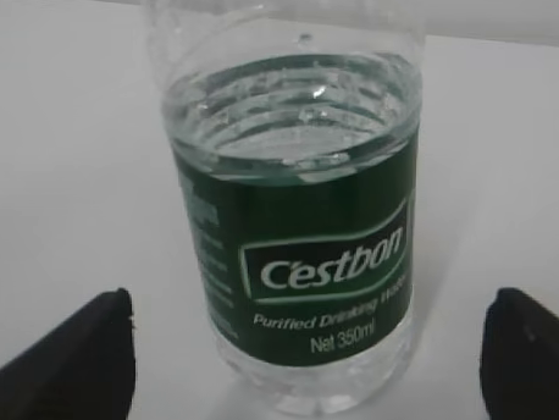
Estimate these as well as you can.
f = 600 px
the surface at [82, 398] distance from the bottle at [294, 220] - 5.0 centimetres
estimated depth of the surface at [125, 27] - 42.5 centimetres
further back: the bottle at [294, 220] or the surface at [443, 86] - The surface at [443, 86]
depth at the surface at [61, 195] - 26.4 centimetres
